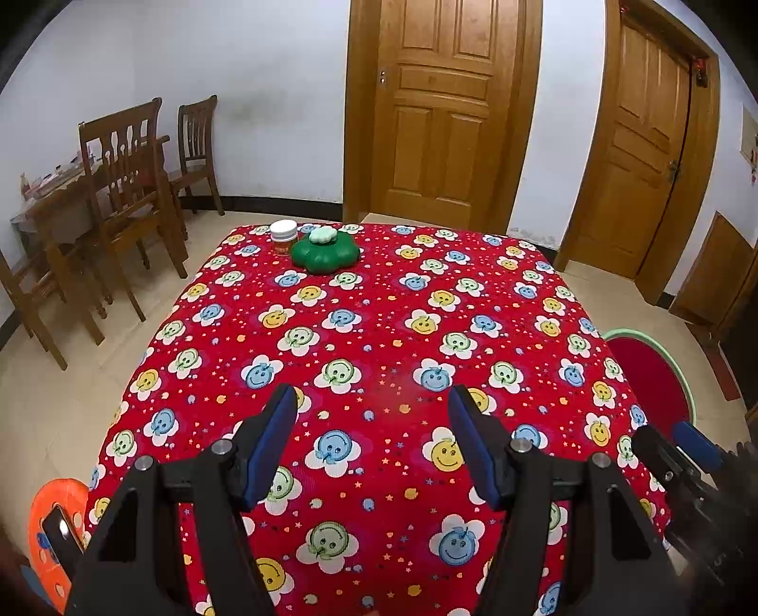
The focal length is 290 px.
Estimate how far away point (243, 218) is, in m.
1.82
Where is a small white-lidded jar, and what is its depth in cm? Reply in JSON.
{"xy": [283, 230], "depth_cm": 38.4}
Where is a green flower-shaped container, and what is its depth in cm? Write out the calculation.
Position in the image: (335, 255)
Edge pixels: (291, 256), (359, 250)
Size in pixels = sqrt((359 - 291)^2 + (256 - 250)^2) = 68 px
True size ≈ 9.3 cm
Depth = focal length * true size / size in pixels = 290 * 9.3 / 68 = 39.7 cm
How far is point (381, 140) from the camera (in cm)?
155.9
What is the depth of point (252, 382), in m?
0.24
